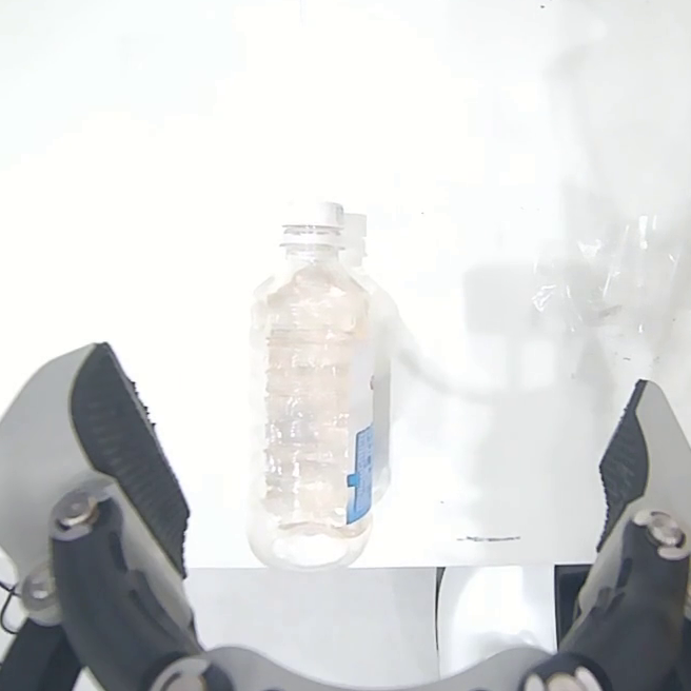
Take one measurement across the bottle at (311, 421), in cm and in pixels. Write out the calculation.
Actual span ≈ 17.3 cm
Endpoints: (309, 567), (315, 205)
Apparent span = √((315 - 309)² + (567 - 205)²) = 362 px
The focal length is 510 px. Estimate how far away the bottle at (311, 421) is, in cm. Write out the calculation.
Depth = focal length × actual span / apparent span = 510 × 17.3 / 362 = 24.4 cm
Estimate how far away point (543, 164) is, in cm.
25.8
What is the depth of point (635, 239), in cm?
26.0
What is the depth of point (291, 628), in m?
1.077
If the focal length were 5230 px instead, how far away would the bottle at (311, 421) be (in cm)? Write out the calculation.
Depth = focal length × actual span / apparent span = 5230 × 17.3 / 362 = 249.9 cm
